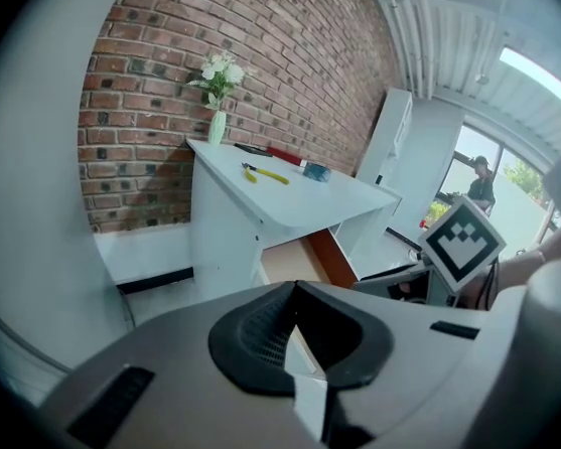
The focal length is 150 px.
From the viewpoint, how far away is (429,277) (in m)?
0.106

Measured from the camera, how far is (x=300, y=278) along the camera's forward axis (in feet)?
1.424

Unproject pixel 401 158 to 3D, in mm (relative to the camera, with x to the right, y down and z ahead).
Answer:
(2039, -1097, 1973)

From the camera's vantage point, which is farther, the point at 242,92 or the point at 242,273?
the point at 242,92

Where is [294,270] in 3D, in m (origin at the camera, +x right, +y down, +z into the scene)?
(0.040, 0.135, 0.439)

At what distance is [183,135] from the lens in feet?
1.546

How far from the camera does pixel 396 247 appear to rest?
1913 millimetres

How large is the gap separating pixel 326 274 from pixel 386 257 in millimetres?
1593

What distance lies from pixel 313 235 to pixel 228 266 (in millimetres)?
300

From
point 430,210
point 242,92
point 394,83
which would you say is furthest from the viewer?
point 430,210

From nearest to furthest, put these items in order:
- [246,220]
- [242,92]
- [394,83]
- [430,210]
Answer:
[246,220] → [242,92] → [394,83] → [430,210]

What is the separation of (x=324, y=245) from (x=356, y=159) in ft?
4.854

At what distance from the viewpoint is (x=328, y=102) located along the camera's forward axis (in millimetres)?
793

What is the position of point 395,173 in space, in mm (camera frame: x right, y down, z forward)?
(1959, -851, 2095)

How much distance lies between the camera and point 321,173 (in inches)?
17.04

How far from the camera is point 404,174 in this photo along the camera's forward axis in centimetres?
200.1

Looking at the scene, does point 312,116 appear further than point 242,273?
Yes

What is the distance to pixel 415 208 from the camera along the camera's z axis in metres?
1.990

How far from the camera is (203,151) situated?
1.171 feet

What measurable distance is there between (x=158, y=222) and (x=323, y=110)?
3.716 ft

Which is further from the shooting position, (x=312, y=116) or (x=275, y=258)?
(x=312, y=116)

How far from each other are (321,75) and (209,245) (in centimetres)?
105.5

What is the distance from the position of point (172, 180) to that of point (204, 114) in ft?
0.957
